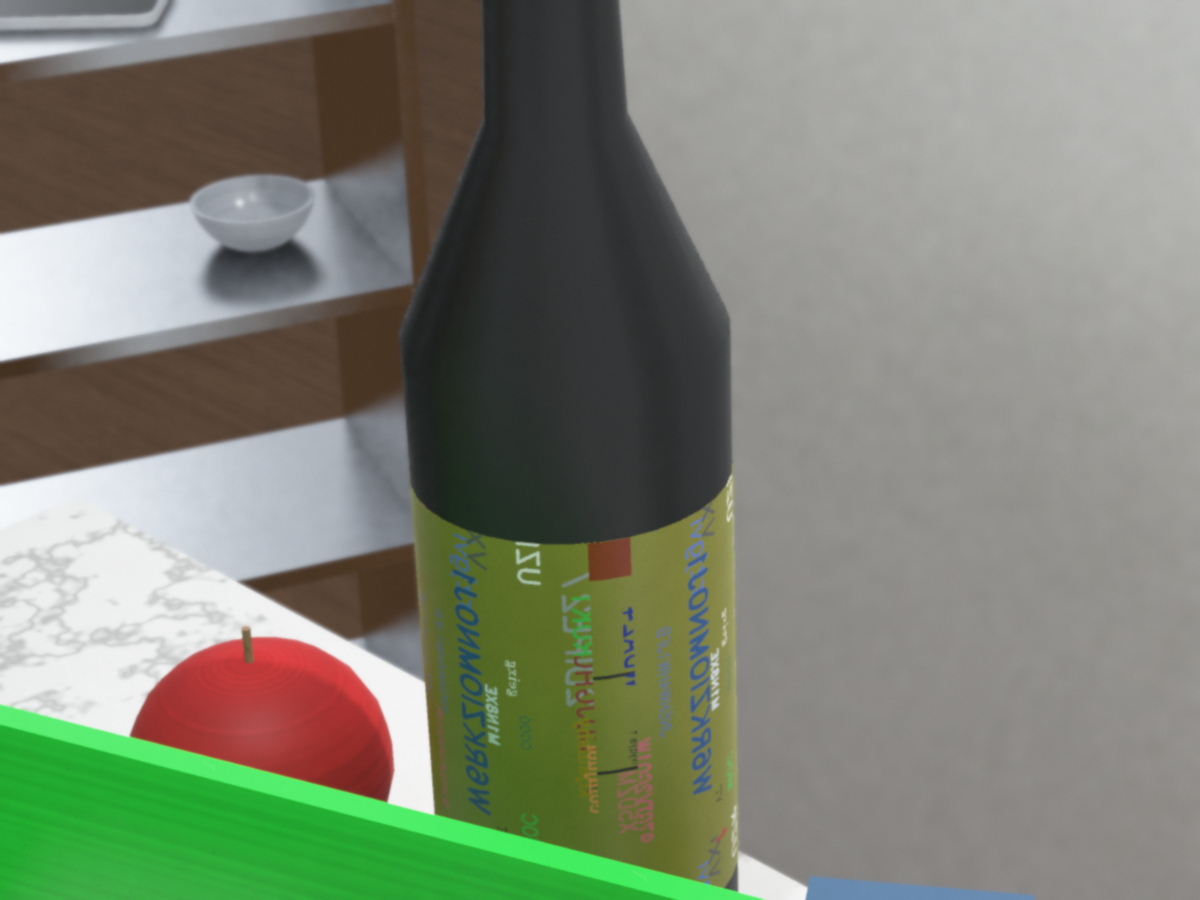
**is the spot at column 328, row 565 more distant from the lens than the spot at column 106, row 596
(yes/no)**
yes

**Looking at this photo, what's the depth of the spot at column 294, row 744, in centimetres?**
72 cm

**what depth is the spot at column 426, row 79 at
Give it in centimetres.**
372 cm

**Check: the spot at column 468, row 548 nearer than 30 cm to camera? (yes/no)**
no

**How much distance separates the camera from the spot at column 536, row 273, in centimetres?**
60 cm

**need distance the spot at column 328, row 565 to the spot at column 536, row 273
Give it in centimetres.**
121 cm

